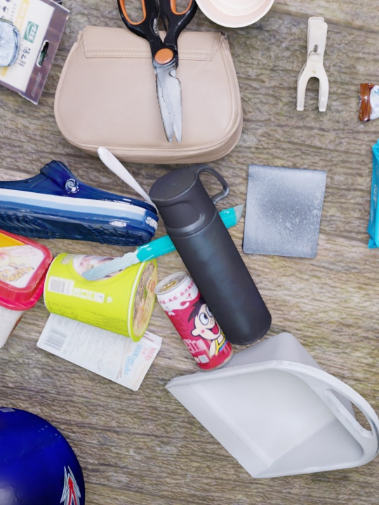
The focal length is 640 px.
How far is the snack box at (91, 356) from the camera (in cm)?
90.2
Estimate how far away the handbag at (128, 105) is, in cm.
72.0
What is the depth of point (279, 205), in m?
0.802
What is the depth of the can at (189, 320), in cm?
86.3
